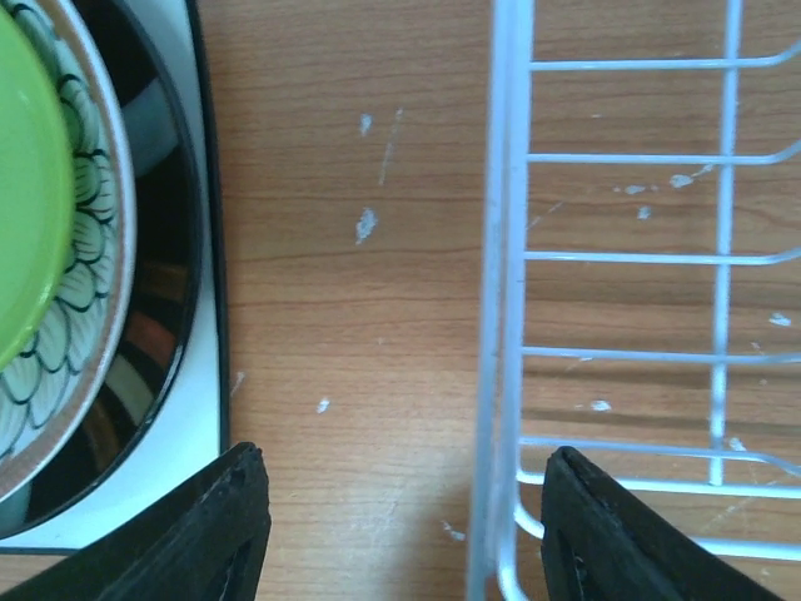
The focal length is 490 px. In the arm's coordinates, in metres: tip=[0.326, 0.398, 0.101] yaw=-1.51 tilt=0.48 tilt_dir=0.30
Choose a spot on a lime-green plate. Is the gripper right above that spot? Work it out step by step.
Lime-green plate: at (38, 197)
Where the gripper would land: (438, 381)
Gap right in the image ≈ -0.122 m
Gap up in the image ≈ 0.065 m
Image right, in the arm's axes = (cos(yaw), sin(yaw)) = (cos(-1.51), sin(-1.51)) = (0.061, -0.998)
Image up, in the arm's axes = (-sin(yaw), cos(yaw)) = (0.998, 0.061)
Move = gap right × image right + gap up × image up = -0.122 × (0.061, -0.998) + 0.065 × (0.998, 0.061) = (0.057, 0.126) m
Goal = tip + move = (0.326, 0.398) + (0.057, 0.126) = (0.383, 0.524) m
Distance to move = √(0.057² + 0.126²) = 0.138 m
Lined up (within 0.02 m)? 0.138 ≥ 0.02, so no
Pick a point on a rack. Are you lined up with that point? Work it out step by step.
Rack: at (507, 182)
Where the gripper would land: (438, 381)
Gap right in the image ≈ 0.026 m
Gap up in the image ≈ 0.074 m
Image right, in the arm's axes = (cos(yaw), sin(yaw)) = (cos(-1.51), sin(-1.51)) = (0.061, -0.998)
Image up, in the arm's axes = (-sin(yaw), cos(yaw)) = (0.998, 0.061)
Move = gap right × image right + gap up × image up = 0.026 × (0.061, -0.998) + 0.074 × (0.998, 0.061) = (0.075, -0.021) m
Goal = tip + move = (0.326, 0.398) + (0.075, -0.021) = (0.401, 0.377) m
Distance to move = √(0.075² + (-0.021)²) = 0.078 m
Lined up (within 0.02 m)? 0.078 ≥ 0.02, so no
